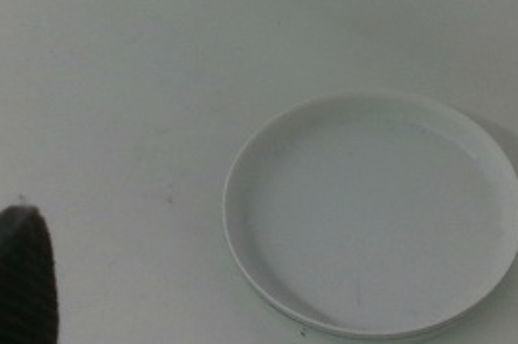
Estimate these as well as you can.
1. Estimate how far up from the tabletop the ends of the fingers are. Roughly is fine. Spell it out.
thirty-six centimetres
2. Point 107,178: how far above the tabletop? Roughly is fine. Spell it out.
zero centimetres
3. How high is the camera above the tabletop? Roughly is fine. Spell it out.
forty-six centimetres
